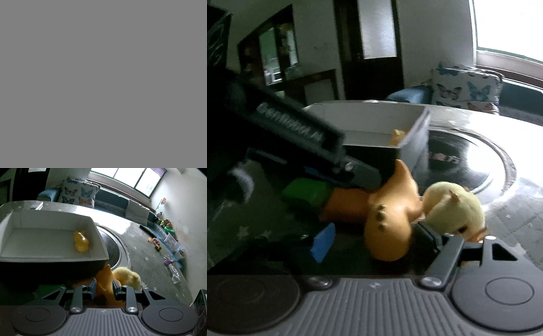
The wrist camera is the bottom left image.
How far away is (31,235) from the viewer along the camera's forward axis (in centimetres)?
22.5

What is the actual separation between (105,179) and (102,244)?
2.52m

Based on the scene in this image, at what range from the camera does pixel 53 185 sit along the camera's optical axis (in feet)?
3.99

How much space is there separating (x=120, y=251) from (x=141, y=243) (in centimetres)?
19.7

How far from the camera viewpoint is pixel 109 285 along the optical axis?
0.18m

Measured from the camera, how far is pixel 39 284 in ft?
0.47

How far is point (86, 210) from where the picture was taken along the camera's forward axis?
19.52 inches

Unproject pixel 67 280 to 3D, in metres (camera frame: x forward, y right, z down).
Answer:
(0.186, -0.077, 0.045)

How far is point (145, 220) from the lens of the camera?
1943mm

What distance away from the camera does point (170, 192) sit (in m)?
1.68

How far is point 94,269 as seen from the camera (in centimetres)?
19.7

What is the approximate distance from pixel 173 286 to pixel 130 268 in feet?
0.87

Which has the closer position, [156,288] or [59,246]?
[59,246]

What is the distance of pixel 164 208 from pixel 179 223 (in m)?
0.67

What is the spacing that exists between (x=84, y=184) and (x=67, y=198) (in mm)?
352

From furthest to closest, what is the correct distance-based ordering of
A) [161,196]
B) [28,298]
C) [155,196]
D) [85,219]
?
1. [155,196]
2. [161,196]
3. [85,219]
4. [28,298]

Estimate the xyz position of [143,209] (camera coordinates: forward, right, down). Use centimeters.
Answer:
(181.8, 88.3, -110.5)

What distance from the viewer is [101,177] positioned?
175.1 cm

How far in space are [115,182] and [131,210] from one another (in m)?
0.99

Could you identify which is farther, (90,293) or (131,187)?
(131,187)

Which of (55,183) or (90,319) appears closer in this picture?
(90,319)

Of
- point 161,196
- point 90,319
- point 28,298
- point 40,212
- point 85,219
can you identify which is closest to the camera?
point 90,319

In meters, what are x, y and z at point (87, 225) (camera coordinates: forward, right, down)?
(0.308, -0.057, -0.113)
